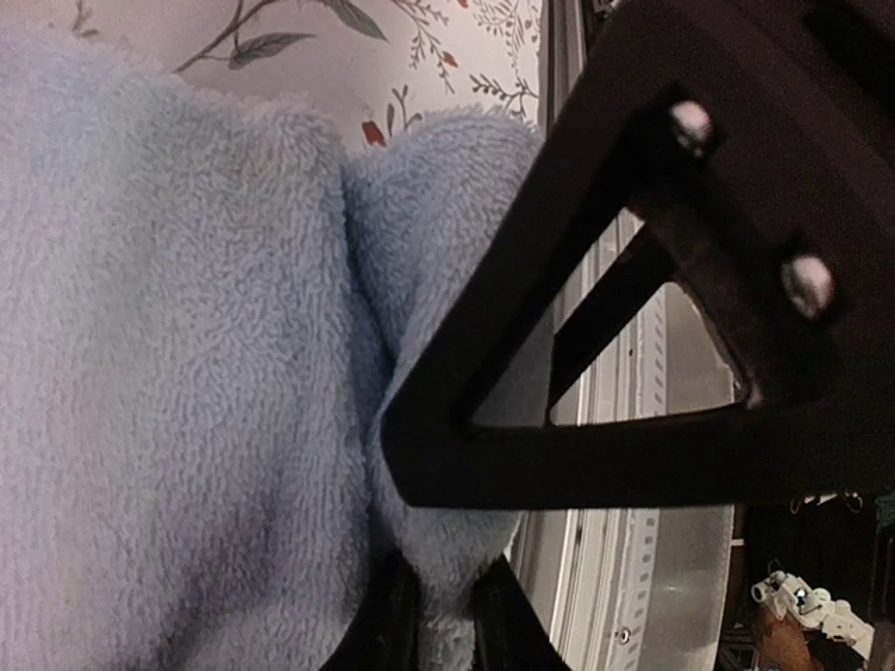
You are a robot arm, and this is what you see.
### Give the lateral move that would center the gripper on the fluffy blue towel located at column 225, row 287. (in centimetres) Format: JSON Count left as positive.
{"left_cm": 4.1}

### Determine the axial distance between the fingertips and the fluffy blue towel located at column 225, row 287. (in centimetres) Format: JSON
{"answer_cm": 1.6}

